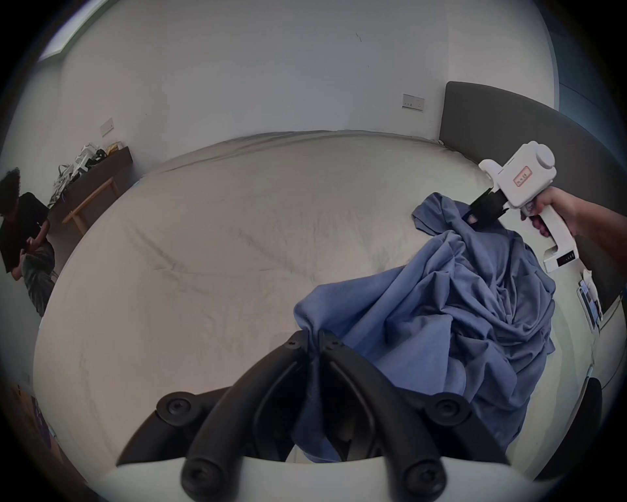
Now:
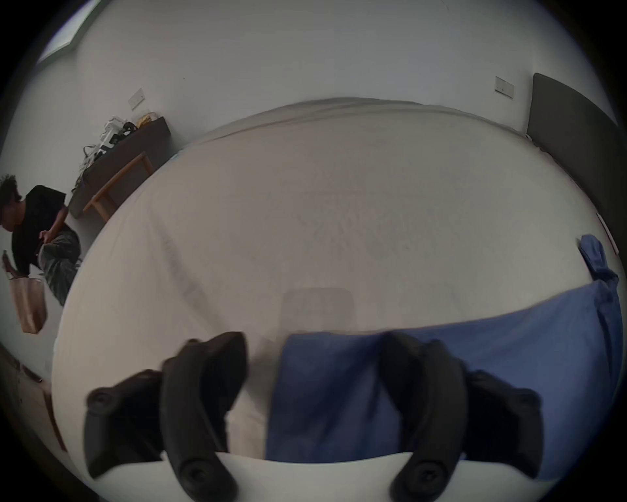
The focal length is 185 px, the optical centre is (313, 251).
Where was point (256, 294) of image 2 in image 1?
[174, 238]
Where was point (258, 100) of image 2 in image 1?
[203, 137]
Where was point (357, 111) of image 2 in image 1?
[266, 147]
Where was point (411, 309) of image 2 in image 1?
[221, 234]
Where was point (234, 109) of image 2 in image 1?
[185, 144]
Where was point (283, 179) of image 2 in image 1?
[198, 197]
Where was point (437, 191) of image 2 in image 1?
[266, 192]
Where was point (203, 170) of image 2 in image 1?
[159, 194]
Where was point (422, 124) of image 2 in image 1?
[305, 151]
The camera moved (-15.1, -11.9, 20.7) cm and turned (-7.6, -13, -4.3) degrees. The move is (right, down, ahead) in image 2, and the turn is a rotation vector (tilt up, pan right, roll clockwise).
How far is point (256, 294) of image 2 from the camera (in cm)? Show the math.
In image 1: (174, 238)
Lens distortion: too large to triangulate
Depth by eye ≈ 13.6 cm
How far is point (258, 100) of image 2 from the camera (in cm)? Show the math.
In image 1: (203, 137)
Lens distortion: too large to triangulate
Depth by eye ≈ 69.9 cm
